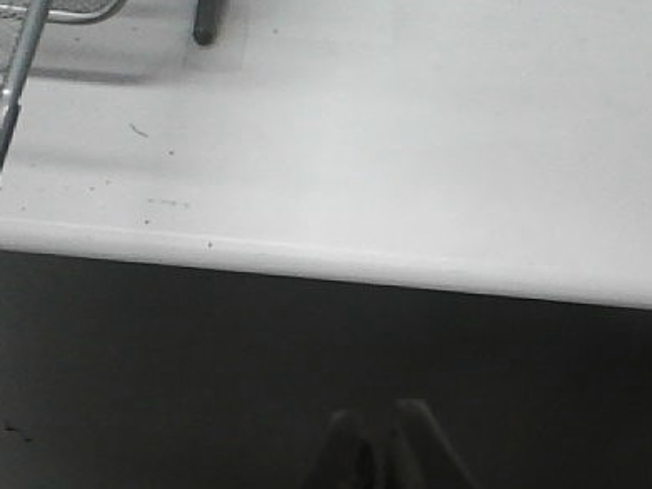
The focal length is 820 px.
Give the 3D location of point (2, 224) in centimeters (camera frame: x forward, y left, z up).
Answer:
(39.2, 15.0, 0.9)

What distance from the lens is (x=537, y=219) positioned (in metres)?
0.38

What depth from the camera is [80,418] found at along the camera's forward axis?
110.8cm

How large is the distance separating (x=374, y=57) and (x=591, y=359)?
2.526 ft

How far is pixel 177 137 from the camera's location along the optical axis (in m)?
0.41

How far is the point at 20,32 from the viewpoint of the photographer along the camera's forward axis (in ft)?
0.91

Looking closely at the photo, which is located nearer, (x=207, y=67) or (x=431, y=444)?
(x=431, y=444)

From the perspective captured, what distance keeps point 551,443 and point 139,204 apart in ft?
2.60

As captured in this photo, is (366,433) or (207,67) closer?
(366,433)

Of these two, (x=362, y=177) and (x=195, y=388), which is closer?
(x=362, y=177)

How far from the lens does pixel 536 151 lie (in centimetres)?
39.1

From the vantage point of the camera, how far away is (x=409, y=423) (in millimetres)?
105

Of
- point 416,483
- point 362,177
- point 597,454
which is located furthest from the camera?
point 597,454

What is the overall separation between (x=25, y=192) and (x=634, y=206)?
28.6 cm

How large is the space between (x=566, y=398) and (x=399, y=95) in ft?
2.48

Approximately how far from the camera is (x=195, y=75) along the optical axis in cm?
41.9

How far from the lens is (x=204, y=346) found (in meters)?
1.12

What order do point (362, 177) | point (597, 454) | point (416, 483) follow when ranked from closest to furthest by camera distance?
point (416, 483) < point (362, 177) < point (597, 454)

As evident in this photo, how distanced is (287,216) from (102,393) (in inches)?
31.94

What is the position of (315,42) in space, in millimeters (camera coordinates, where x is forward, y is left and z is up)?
(423, 5, 104)

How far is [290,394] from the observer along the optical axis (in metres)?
1.09

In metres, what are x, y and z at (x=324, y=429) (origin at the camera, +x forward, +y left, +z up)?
(1.074, 0.002, -0.242)

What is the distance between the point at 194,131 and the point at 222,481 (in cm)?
75.0
